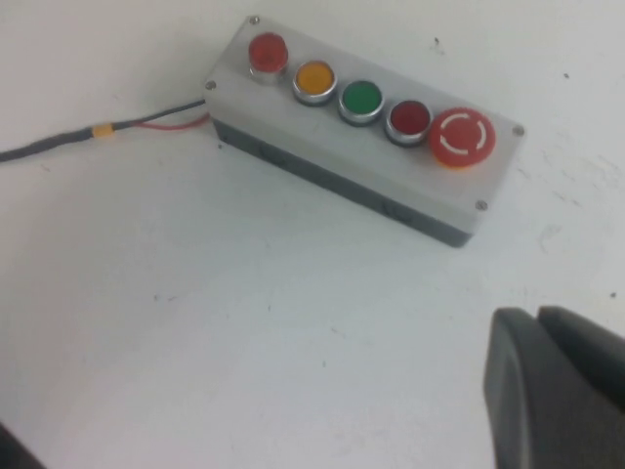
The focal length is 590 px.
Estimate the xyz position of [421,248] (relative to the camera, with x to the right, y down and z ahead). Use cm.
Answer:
(8.3, 0.5, 41.9)

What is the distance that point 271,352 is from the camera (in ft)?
1.308

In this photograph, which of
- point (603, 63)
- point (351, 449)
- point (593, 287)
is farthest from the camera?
point (603, 63)

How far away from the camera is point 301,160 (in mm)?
409

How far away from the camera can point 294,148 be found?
0.392m

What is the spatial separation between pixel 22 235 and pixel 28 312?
0.058 m

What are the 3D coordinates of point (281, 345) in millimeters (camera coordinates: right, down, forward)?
(-16, 71, 400)

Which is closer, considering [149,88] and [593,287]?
[593,287]

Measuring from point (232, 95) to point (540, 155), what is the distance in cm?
22.9

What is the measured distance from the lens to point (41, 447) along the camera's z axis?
1.262 ft

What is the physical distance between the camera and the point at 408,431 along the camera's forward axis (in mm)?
378

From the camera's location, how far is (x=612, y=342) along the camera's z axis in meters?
0.091

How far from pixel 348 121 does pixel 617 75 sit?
236 millimetres

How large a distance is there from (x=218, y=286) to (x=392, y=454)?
0.526 ft

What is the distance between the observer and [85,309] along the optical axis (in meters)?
0.414

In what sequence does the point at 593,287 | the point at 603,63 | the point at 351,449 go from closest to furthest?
the point at 351,449 < the point at 593,287 < the point at 603,63

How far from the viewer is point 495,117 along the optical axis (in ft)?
1.235

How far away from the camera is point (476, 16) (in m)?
0.483

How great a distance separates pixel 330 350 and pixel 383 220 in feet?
0.334

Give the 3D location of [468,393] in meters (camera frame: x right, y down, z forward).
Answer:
(0.106, 0.099, 0.385)

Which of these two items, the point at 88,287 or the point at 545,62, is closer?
the point at 88,287

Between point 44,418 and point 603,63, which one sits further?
point 603,63

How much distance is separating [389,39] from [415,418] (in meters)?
0.294
